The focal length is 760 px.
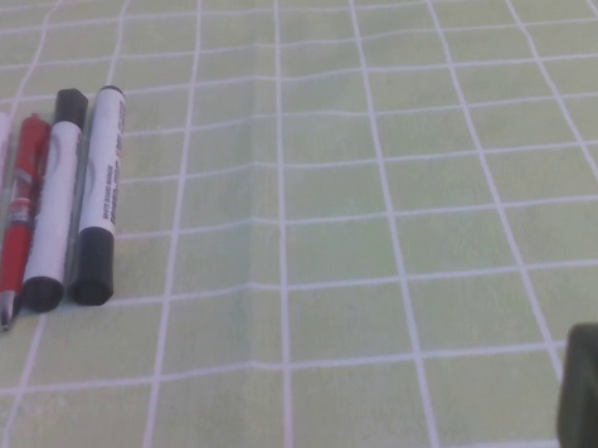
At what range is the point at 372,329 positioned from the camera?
0.284 meters

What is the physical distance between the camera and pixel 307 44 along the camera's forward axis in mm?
449

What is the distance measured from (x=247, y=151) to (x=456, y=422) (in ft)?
0.584

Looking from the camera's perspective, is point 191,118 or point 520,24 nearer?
point 191,118

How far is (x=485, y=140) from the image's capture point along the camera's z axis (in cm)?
36.7

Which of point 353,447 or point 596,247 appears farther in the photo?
point 596,247

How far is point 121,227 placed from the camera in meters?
0.341

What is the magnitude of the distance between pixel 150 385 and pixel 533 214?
173mm

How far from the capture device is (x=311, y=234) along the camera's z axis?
32.6 cm

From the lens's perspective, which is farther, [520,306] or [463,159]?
[463,159]

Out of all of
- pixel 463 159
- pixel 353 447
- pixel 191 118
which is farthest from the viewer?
pixel 191 118

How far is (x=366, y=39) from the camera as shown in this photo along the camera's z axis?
0.449 meters

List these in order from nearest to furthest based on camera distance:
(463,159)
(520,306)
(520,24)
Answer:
(520,306)
(463,159)
(520,24)

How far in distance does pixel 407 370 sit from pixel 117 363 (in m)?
0.106

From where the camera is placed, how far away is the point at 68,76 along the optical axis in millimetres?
444

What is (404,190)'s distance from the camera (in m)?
0.343

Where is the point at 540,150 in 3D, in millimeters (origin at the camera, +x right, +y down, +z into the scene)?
(114, -35, 358)

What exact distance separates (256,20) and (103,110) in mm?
133

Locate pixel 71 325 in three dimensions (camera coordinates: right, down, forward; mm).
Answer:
(-88, 39, 299)

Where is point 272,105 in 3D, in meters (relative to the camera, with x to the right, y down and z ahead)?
(-0.014, -0.063, 0.404)

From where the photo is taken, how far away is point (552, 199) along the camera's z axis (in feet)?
1.084

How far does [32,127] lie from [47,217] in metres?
0.079
